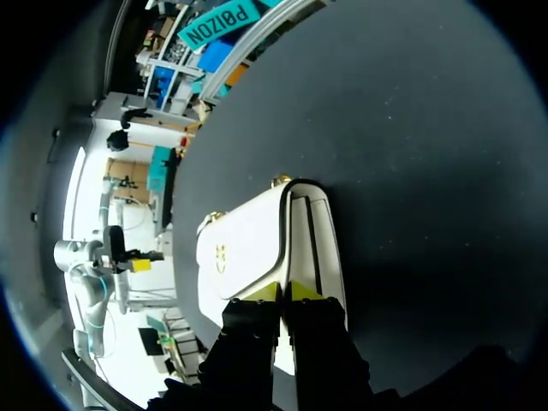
### How much distance separates the camera from pixel (316,72)? No need to be exact.
18 cm

### pixel (177,348) or pixel (344,100) nearer to camera
Pixel (344,100)

### I'm trying to figure out if pixel (316,92) or pixel (420,225) is closer to the camera. Which?
Pixel (420,225)

### Guess how far pixel (428,185) is from the lens. No need to be exact.
9 cm

### From where this photo was taken, how far away is pixel (418,180)? No need to be exact.
10 cm

### Measure how far pixel (428,185) and pixel (177,348) are from each other. No need to be exact.
199 cm

### Kindly provide the distance between pixel (344,100) and pixel (420,225). No need to be exact.
13 cm

